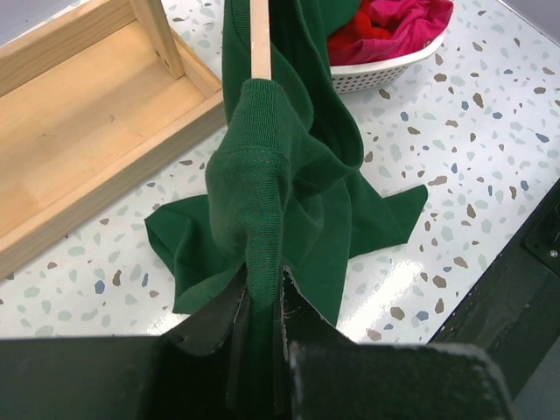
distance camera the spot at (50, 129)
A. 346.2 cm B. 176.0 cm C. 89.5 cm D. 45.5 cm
D
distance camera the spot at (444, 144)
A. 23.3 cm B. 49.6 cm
B
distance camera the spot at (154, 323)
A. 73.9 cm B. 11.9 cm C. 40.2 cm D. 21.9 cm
C
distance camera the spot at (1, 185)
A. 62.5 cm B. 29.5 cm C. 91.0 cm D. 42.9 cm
D
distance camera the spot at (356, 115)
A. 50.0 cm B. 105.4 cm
A
